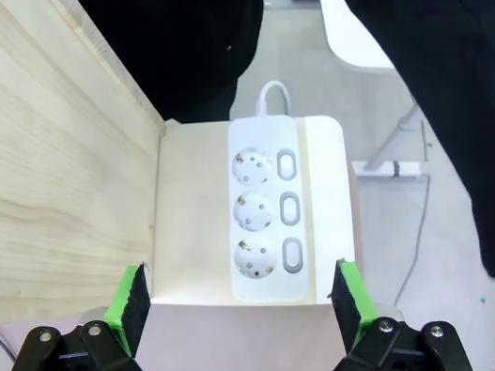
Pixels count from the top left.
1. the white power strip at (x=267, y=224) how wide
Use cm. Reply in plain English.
The real-world width of the white power strip at (x=267, y=224) is close to 6.6 centimetres.
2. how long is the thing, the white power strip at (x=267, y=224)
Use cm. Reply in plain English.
The overall length of the white power strip at (x=267, y=224) works out to 17.6 centimetres.
